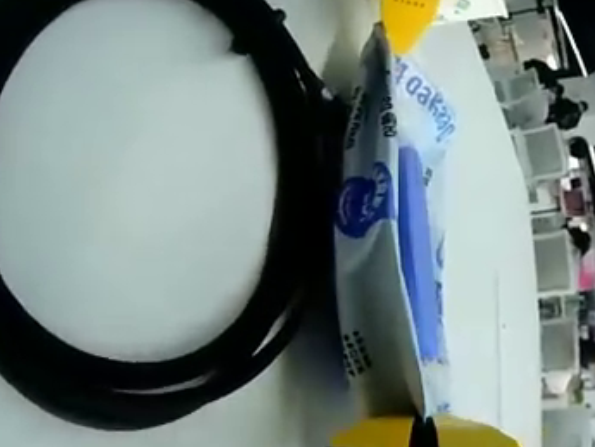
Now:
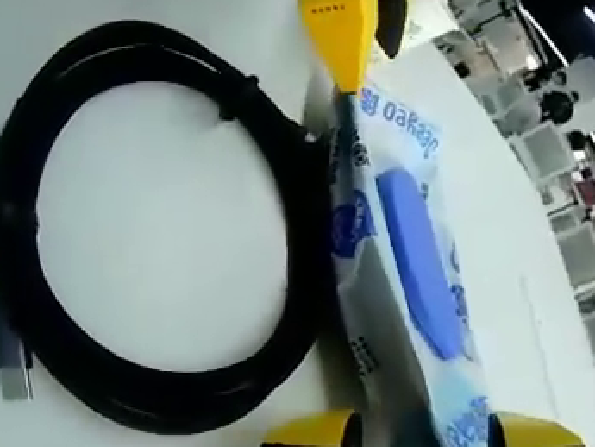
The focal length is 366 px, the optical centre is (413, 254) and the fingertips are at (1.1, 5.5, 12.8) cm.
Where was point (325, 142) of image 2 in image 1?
[344, 101]
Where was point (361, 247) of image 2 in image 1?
[376, 229]
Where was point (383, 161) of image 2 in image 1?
[401, 137]
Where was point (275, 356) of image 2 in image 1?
[238, 346]
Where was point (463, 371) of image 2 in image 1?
[436, 375]
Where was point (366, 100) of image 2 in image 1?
[395, 69]
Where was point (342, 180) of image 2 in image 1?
[361, 147]
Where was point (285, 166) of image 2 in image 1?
[291, 120]
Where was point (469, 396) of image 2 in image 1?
[438, 401]
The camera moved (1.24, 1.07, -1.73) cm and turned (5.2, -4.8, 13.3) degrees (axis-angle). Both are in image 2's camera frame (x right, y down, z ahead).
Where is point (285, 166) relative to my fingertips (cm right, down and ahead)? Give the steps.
Same point in image 1: (291, 120)
Lens distortion: too large to triangulate
Depth ≈ 14.6 cm
Right of the camera ≈ -5.5 cm
Down from the camera ≈ -3.7 cm
From the fingertips = (right, down, depth) - fingertips = (-5.5, -3.7, 14.6) - (1.1, 5.5, 12.8) = (-6.6, -9.2, 1.8) cm
If I closed now, would that point be between the fingertips? no
